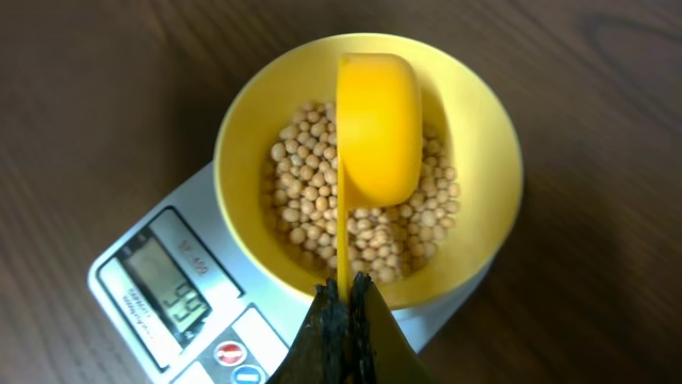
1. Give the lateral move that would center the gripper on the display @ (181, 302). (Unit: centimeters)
Left 8.1 cm
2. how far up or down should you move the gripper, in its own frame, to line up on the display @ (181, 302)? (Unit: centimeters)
Down 5.6 cm
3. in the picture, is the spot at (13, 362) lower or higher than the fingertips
Lower
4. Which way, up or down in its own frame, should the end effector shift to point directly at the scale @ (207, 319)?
Down
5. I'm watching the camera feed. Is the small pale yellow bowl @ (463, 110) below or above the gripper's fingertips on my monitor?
Above
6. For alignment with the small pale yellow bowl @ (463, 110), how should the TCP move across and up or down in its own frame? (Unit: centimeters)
Right 5.4 cm, up 4.0 cm
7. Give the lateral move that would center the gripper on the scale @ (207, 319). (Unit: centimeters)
Left 6.6 cm
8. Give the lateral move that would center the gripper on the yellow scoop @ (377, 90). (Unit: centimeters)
Right 1.4 cm
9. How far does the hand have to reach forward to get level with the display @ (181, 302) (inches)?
2.6 in
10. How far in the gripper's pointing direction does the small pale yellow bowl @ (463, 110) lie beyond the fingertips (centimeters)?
8.0 cm
